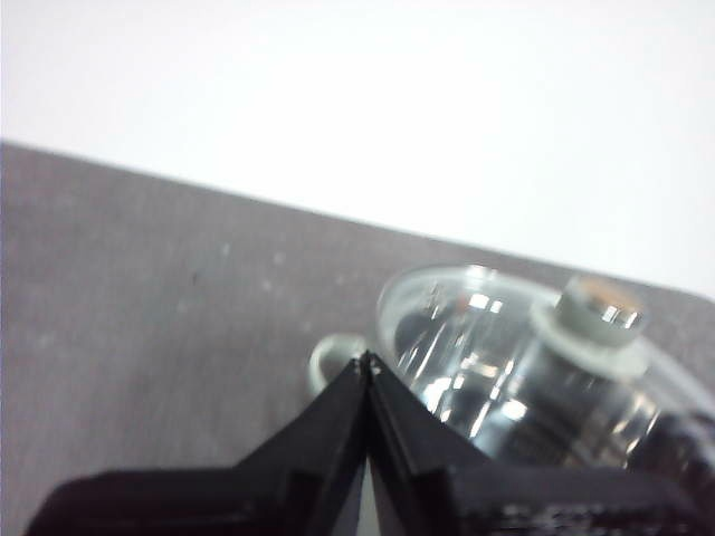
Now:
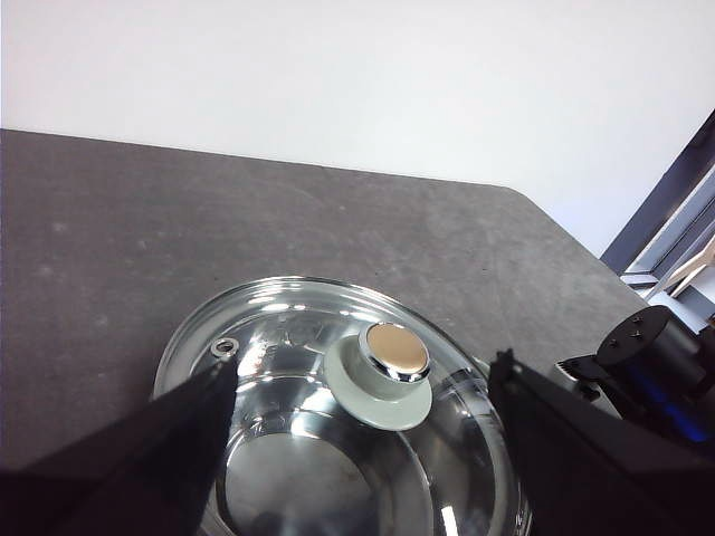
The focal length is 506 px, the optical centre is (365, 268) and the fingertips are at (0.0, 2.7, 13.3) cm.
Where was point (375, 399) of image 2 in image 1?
[589, 345]
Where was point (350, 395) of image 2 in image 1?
[563, 338]
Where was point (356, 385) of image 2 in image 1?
[570, 331]
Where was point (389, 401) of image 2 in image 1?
[604, 346]
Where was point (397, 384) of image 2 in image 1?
[614, 327]
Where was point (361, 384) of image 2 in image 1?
[575, 330]
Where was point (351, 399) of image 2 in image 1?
[565, 340]
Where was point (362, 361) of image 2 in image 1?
[576, 310]
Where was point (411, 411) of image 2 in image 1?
[626, 362]
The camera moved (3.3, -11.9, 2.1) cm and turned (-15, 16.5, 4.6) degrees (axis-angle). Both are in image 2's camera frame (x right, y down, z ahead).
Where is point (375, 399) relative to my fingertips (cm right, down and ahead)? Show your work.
Match in image 1: (589, 345)
Lens distortion: small
With the camera's turn undone = (589, 345) rotated by (15, -16.5, -4.6) degrees = (430, 199)
Shift in y = 199 − 399 = -200 px
Pixels from centre = 199 − 268 = -69 px
Depth = (focal length × move down − pixels from centre × move ahead) ÷ shift = (506 × (-11.9) − (-69) × 2.1) ÷ (-200) = (-6021.4 − (-144.9)) ÷ (-200) = -5876.5 ÷ (-200) = 29.4 cm
Right of the camera = (x − centre x) × depth ÷ focal length = (375 − 365) × 29.4 ÷ 506 = 0.6 cm
Down from the camera = (y − centre y) × depth ÷ focal length = (399 − 268) × 29.4 ÷ 506 = 7.6 cm
Offset = (right, down, depth) − fingertips = (0.6, 7.6, 29.4) − (0.0, 2.7, 13.3) = (0.6, 4.9, 16.1) cm
Between the fingers? no
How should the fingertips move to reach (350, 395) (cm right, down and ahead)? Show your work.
Match in image 1: (563, 338)
Lens distortion: small
With the camera's turn undone = (563, 338) rotated by (15, -16.5, -4.6) degrees = (407, 194)
Shift in y = 194 − 395 = -201 px
Pixels from centre = 194 − 268 = -74 px
Depth = (focal length × move down − pixels from centre × move ahead) ÷ shift = (506 × (-11.9) − (-74) × 2.1) ÷ (-201) = (-6021.4 − (-155.4)) ÷ (-201) = -5866 ÷ (-201) = 29.2 cm
Right of the camera = (x − centre x) × depth ÷ focal length = (350 − 365) × 29.2 ÷ 506 = -0.9 cm
Down from the camera = (y − centre y) × depth ÷ focal length = (395 − 268) × 29.2 ÷ 506 = 7.3 cm
Offset = (right, down, depth) − fingertips = (-0.9, 7.3, 29.2) − (0.0, 2.7, 13.3) = (-0.9, 4.6, 15.9) cm
Between the fingers? no
